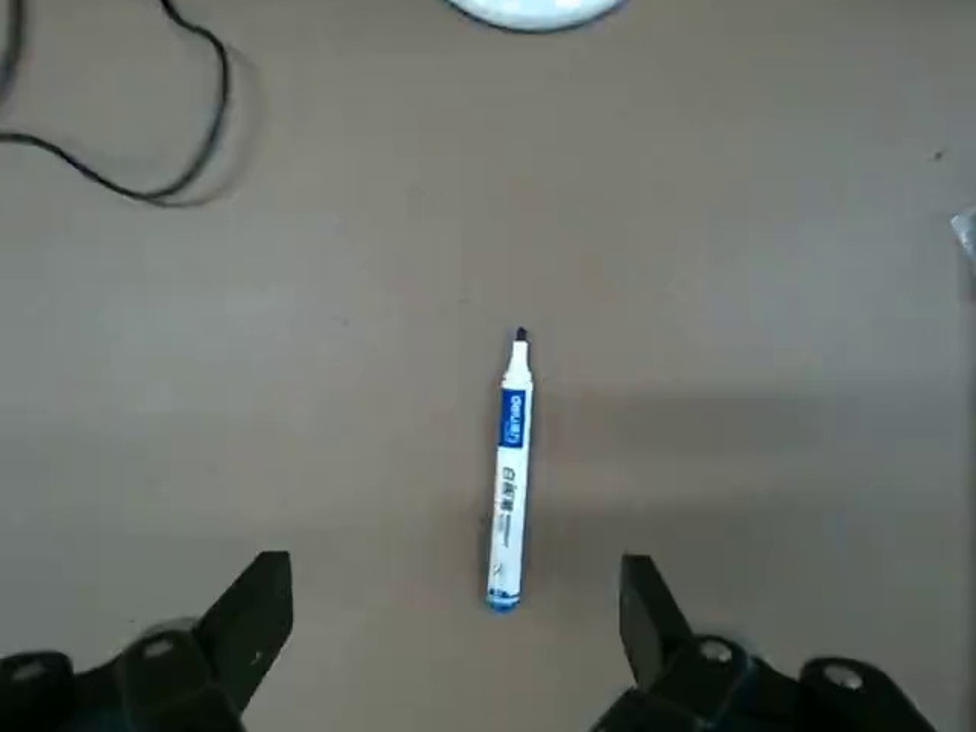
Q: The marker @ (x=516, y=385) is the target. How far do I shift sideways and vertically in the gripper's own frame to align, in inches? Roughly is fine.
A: Move 1 in right and 1 in up.
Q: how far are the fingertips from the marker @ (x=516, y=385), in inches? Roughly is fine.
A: Estimated at 5 in.
